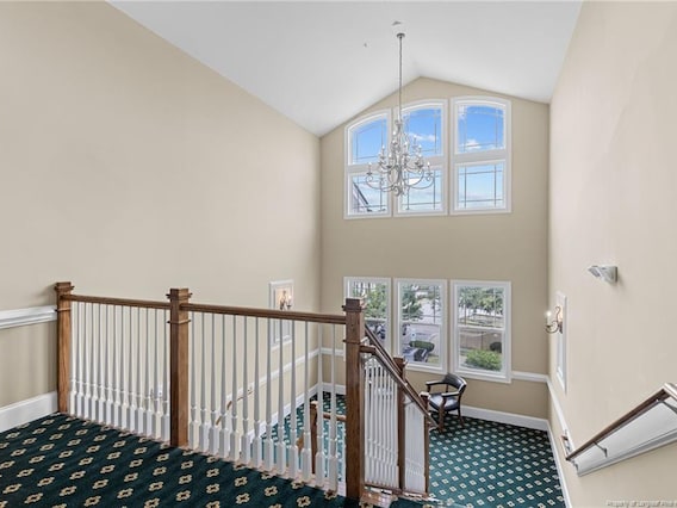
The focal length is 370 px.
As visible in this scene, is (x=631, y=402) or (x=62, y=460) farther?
(x=62, y=460)

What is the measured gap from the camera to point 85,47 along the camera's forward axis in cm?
361

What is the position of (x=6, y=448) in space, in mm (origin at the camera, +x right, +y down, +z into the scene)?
(-2290, 1347, 2680)

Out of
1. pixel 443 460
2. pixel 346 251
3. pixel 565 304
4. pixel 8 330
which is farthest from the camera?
pixel 346 251

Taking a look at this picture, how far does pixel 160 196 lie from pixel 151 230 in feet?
1.35

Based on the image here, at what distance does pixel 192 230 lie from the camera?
15.7 ft

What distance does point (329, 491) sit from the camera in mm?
2254

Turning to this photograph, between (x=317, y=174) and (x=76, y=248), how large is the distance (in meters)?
5.05

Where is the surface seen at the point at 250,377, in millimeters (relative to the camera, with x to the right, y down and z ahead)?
(-1281, 1815, 5563)

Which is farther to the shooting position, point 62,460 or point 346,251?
point 346,251

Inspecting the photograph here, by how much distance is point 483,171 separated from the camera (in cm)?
676

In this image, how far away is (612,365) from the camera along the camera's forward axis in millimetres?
2513

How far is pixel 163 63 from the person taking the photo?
441 cm

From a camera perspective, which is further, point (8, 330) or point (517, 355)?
point (517, 355)

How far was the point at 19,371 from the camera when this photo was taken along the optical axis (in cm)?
313

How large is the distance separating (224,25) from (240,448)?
4.41m

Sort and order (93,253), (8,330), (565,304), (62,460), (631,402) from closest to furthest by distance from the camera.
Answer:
(631,402)
(62,460)
(8,330)
(93,253)
(565,304)

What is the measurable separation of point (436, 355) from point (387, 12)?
5651mm

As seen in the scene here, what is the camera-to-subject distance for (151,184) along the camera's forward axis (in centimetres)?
425

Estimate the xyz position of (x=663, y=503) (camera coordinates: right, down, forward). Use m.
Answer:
(1.47, 1.13, 1.63)

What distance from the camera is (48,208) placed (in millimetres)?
3301

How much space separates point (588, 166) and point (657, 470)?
8.25 feet

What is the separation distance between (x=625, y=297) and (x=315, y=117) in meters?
6.02
